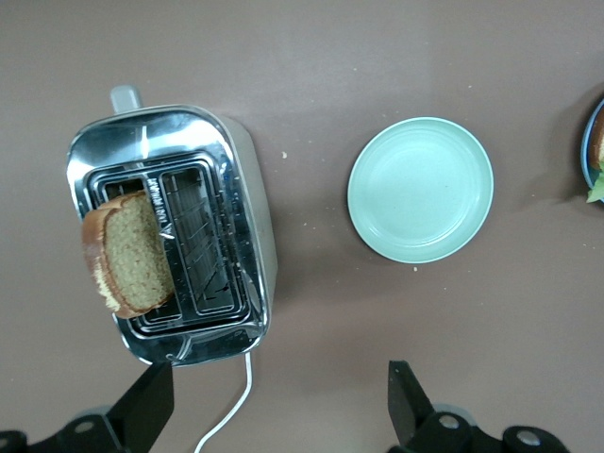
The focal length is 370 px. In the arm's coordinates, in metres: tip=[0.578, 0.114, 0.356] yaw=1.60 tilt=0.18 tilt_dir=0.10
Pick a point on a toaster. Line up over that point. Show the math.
Toaster: at (190, 156)
Going straight down, the gripper lands at: (293, 207)
Gap right in the picture ≈ -0.086 m
Gap up in the picture ≈ 0.084 m
Picture right, in the arm's axes = (cos(yaw), sin(yaw)) = (cos(1.60), sin(1.60)) = (-0.029, 1.000)
Picture up, in the arm's axes = (-sin(yaw), cos(yaw)) = (-1.000, -0.029)
Move = gap right × picture right + gap up × picture up = -0.086 × (-0.029, 1.000) + 0.084 × (-1.000, -0.029) = (-0.082, -0.088) m
Goal = tip + move = (0.578, 0.114) + (-0.082, -0.088) = (0.496, 0.026) m
Distance to move = √((-0.082)² + (-0.088)²) = 0.120 m
Lined up already (within 0.02 m)? 0.120 ≥ 0.02, so no
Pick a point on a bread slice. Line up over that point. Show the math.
Bread slice: at (126, 261)
Going straight down, the gripper lands at: (293, 207)
Gap right in the picture ≈ -0.139 m
Gap up in the picture ≈ -0.001 m
Picture right, in the arm's axes = (cos(yaw), sin(yaw)) = (cos(1.60), sin(1.60)) = (-0.029, 1.000)
Picture up, in the arm's axes = (-sin(yaw), cos(yaw)) = (-1.000, -0.029)
Move = gap right × picture right + gap up × picture up = -0.139 × (-0.029, 1.000) + (-0.001) × (-1.000, -0.029) = (0.005, -0.139) m
Goal = tip + move = (0.578, 0.114) + (0.005, -0.139) = (0.583, -0.025) m
Distance to move = √(0.005² + (-0.139)²) = 0.139 m
Lined up already (within 0.02 m)? 0.139 ≥ 0.02, so no
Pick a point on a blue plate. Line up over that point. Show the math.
Blue plate: at (420, 184)
Going straight down, the gripper lands at: (293, 207)
Gap right in the picture ≈ 0.177 m
Gap up in the picture ≈ 0.028 m
Picture right, in the arm's axes = (cos(yaw), sin(yaw)) = (cos(1.60), sin(1.60)) = (-0.029, 1.000)
Picture up, in the arm's axes = (-sin(yaw), cos(yaw)) = (-1.000, -0.029)
Move = gap right × picture right + gap up × picture up = 0.177 × (-0.029, 1.000) + 0.028 × (-1.000, -0.029) = (-0.033, 0.176) m
Goal = tip + move = (0.578, 0.114) + (-0.033, 0.176) = (0.545, 0.290) m
Distance to move = √((-0.033)² + 0.176²) = 0.179 m
Lined up already (within 0.02 m)? 0.179 ≥ 0.02, so no
